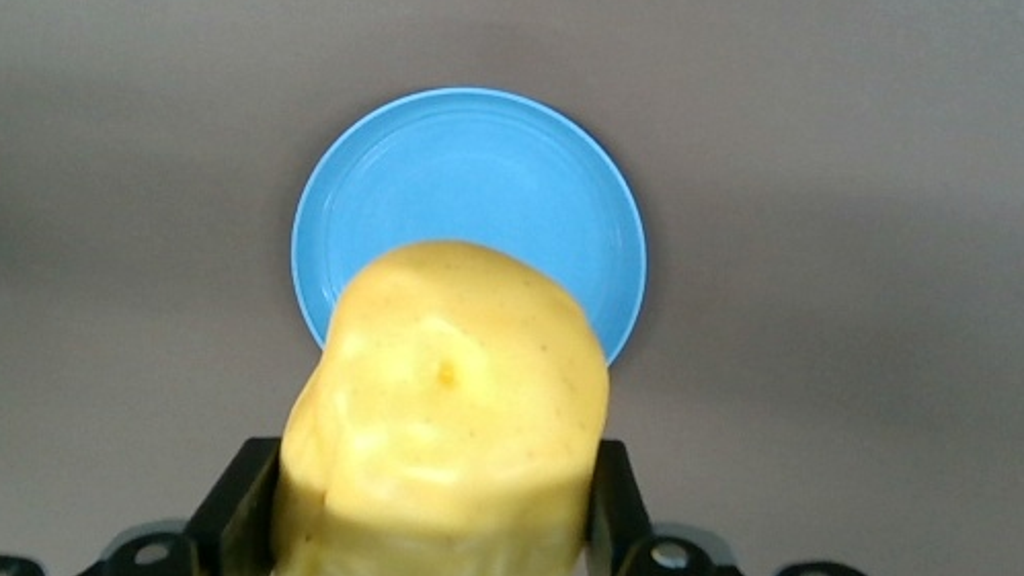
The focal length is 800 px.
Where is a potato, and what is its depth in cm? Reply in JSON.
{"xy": [448, 417], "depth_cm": 13.0}
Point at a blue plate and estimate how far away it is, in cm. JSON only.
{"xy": [466, 165], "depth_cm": 45.0}
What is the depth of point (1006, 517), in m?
0.47
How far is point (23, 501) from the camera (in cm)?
52.3
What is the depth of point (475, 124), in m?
0.44
